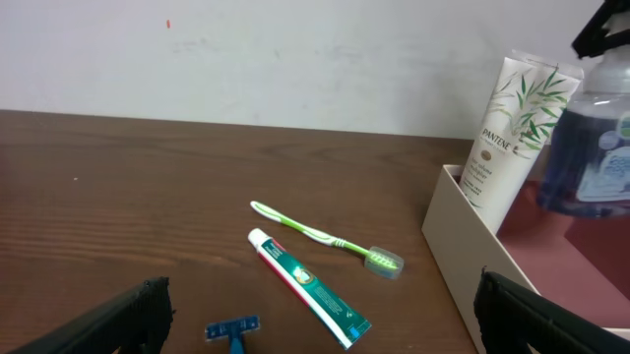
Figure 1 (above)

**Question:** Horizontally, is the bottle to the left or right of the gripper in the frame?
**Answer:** Right

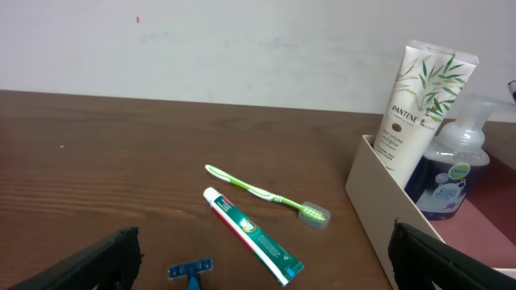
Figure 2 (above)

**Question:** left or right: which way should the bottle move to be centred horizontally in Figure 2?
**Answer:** Left

